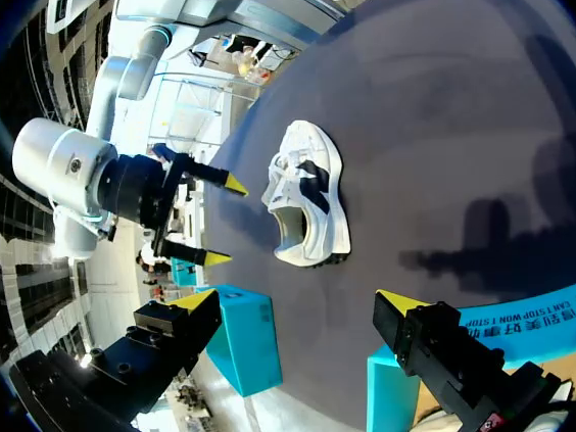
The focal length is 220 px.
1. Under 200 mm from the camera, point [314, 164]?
No.
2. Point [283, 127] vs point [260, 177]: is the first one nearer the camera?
Yes.
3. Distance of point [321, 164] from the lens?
Approximately 367 mm.
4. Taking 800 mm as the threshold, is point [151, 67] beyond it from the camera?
No.
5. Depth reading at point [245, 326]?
Approximately 505 mm.
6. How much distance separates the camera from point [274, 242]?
Approximately 557 mm.
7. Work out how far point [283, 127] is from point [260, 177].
Approximately 163 mm.
